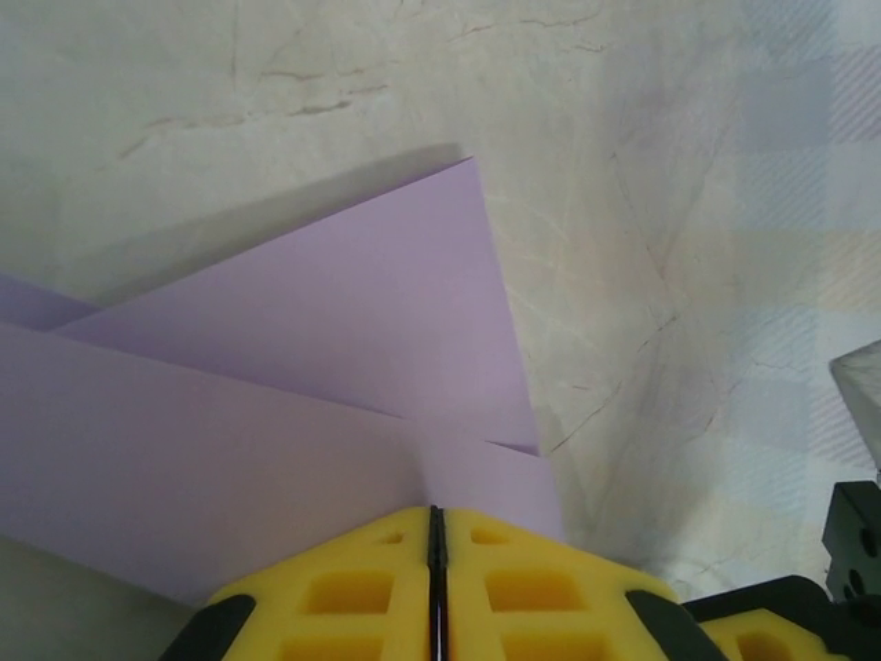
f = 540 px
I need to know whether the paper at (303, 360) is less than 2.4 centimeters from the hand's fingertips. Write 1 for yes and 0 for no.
0
